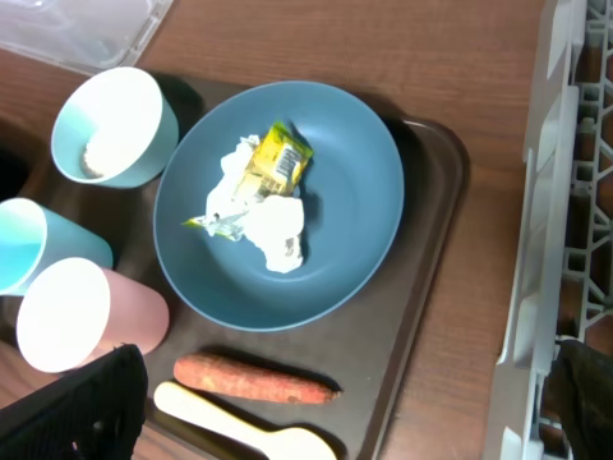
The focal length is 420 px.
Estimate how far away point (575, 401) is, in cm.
8.7
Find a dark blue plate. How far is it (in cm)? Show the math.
Pixel: (252, 299)
Edges: (184, 300), (372, 112)
Size in the image = √((372 − 184)² + (300 − 112)²) = 266 px
Actual size ≈ 20.0 cm
Distance = focal length × actual size ÷ size in the image = 420 × 20.0 ÷ 266 = 31.6 cm
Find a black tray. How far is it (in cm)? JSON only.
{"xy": [351, 345], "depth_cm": 31.5}
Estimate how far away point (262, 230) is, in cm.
32.3
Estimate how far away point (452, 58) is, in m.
0.374
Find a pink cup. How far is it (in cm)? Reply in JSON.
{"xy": [91, 311], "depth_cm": 28.6}
